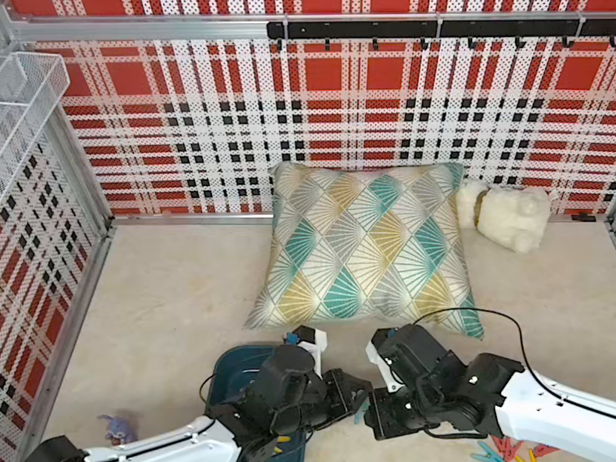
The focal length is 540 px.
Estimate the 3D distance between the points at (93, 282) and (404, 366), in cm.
80.9
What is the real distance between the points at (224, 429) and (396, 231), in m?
0.500
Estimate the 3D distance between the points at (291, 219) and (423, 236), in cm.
26.2
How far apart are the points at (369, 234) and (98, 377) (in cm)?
56.1
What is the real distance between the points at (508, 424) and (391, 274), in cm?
42.2
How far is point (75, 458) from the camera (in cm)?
47.2
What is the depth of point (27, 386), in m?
0.983
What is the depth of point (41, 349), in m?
1.031
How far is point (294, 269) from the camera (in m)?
0.965
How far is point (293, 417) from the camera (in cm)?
70.7
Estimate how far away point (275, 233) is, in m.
1.074
